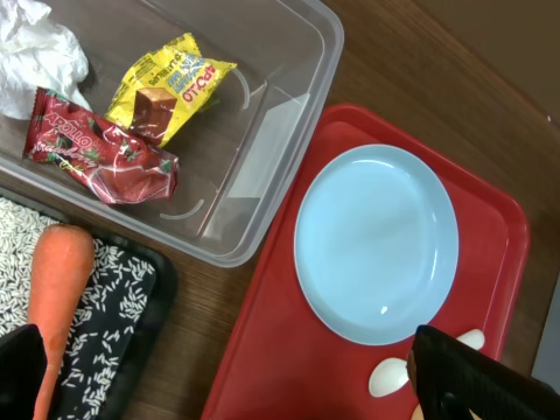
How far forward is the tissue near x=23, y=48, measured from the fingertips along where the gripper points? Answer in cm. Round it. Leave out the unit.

20

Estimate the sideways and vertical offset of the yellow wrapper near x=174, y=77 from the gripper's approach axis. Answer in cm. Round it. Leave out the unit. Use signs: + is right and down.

(-4, -4)

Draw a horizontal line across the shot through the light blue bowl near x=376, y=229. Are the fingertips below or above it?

below

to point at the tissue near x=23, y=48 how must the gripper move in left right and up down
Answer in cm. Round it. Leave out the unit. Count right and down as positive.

(-14, -6)

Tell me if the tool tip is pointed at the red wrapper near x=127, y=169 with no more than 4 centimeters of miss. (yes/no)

no

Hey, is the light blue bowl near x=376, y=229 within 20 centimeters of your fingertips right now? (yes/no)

no

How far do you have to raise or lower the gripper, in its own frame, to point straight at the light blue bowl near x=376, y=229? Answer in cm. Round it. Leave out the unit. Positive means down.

11

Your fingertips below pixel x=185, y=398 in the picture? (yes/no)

no

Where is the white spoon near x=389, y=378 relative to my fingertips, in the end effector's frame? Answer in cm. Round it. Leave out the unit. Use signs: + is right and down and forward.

(15, 23, 18)

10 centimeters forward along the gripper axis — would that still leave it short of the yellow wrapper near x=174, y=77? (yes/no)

yes

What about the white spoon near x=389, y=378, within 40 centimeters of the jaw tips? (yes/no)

yes

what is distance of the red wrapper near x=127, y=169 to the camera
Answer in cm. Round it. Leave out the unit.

26

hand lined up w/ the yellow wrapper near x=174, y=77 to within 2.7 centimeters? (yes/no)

no

